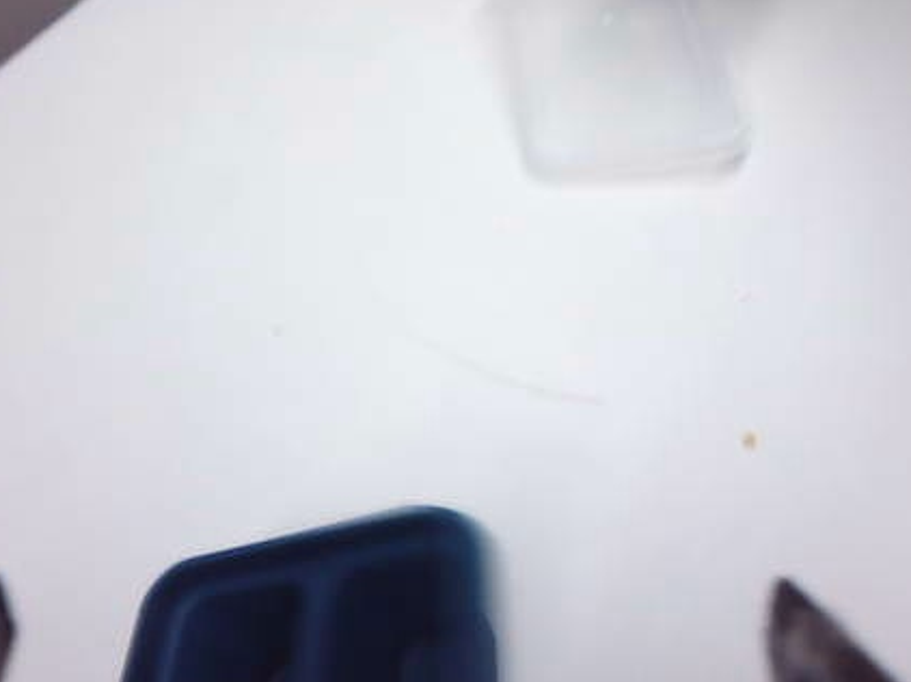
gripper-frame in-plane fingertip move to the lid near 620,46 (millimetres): right: 57 / down: 34
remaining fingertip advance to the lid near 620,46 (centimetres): 26.5
